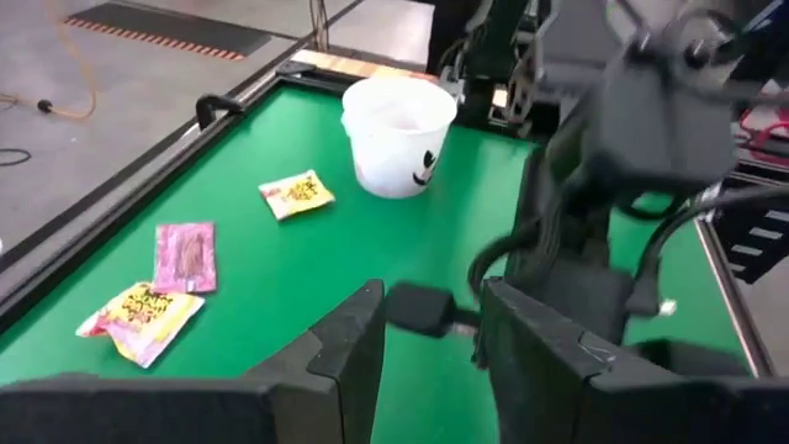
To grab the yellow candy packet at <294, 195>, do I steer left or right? Left.
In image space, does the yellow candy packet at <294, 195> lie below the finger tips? No.
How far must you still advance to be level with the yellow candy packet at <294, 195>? 41.2cm.
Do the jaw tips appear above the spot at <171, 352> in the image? Yes.
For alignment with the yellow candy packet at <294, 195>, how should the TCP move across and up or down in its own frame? Left: 14.9cm / down: 8.7cm.
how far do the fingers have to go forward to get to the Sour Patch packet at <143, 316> 23.1cm.
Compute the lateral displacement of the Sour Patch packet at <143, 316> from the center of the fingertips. Left: 25.6cm.
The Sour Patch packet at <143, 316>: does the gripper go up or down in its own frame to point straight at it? Down.
